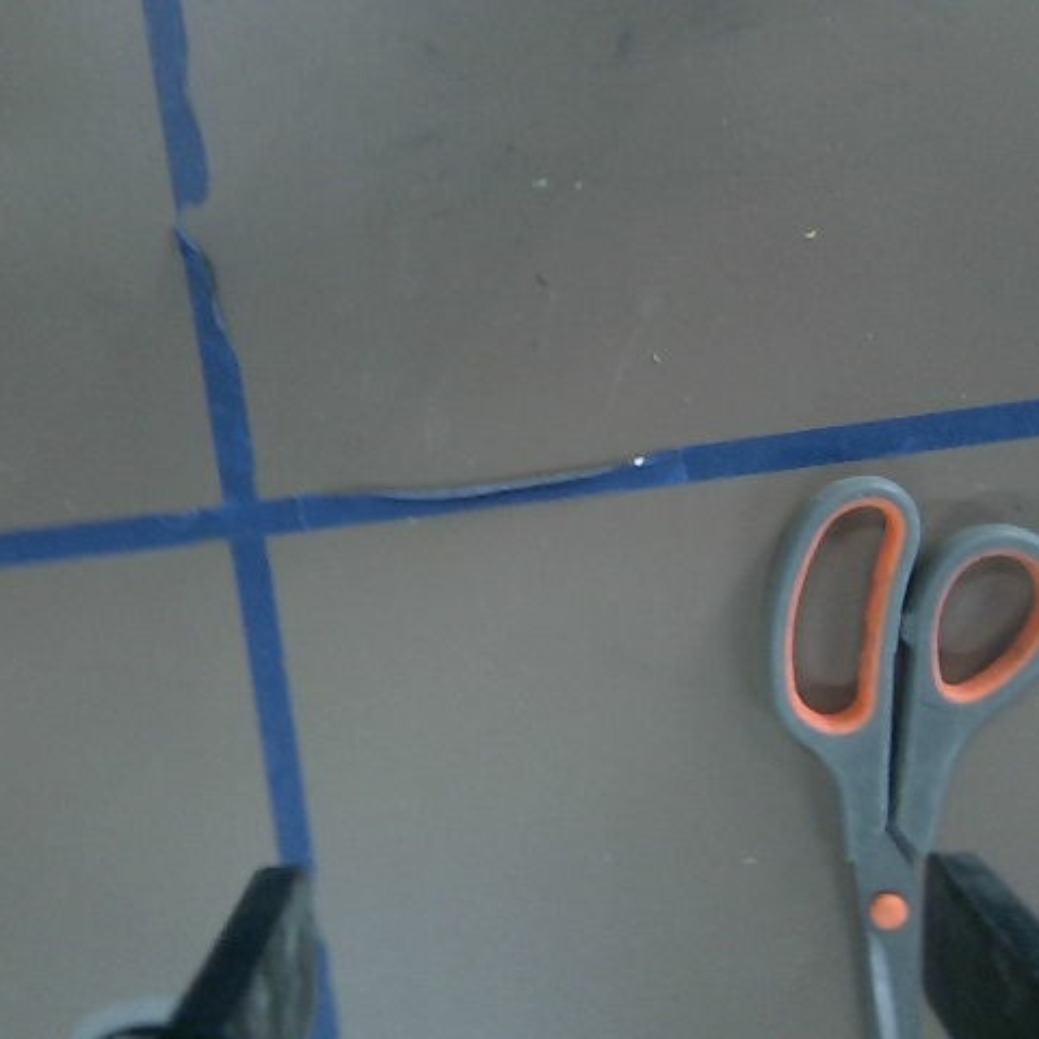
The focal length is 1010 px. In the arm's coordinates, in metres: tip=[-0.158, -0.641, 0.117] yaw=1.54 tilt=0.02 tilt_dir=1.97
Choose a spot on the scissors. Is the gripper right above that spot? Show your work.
Scissors: at (890, 745)
Where the gripper would land: (576, 692)
Gap right in the picture ≈ 0.088 m
Gap up in the picture ≈ -0.017 m
Picture right, in the arm's axes = (cos(yaw), sin(yaw)) = (cos(1.54), sin(1.54)) = (0.031, 1.000)
Picture up, in the arm's axes = (-sin(yaw), cos(yaw)) = (-1.000, 0.031)
Move = gap right · picture right + gap up · picture up = 0.088 · (0.031, 1.000) + (-0.017) · (-1.000, 0.031) = (0.020, 0.087) m
Goal = tip + move = (-0.158, -0.641) + (0.020, 0.087) = (-0.138, -0.554) m
Distance to move = √(0.020² + 0.087²) = 0.089 m
Lined up (within 0.02 m)? 0.089 ≥ 0.02, so no
